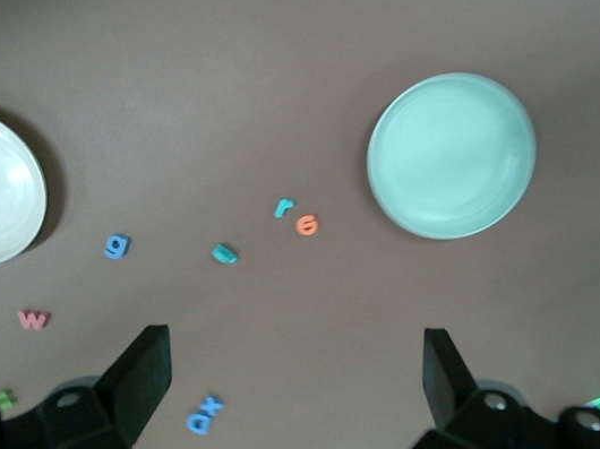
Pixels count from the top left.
how much left or right till im lined up with the blue plate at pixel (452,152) -> The left/right displacement of the blue plate relative to the tool tip is 16.6 cm to the right.
tcp to the blue plate along the approach axis, how far -> Along the gripper's pointing direction, the blue plate lies ahead of the fingertips by 38.7 cm.
